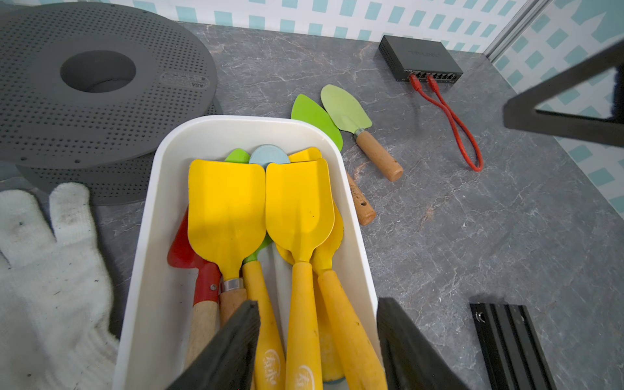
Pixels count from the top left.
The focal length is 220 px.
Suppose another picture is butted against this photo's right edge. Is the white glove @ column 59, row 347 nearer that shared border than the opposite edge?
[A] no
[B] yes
[A]

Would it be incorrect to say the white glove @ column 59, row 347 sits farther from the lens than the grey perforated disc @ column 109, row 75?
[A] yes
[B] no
[A]

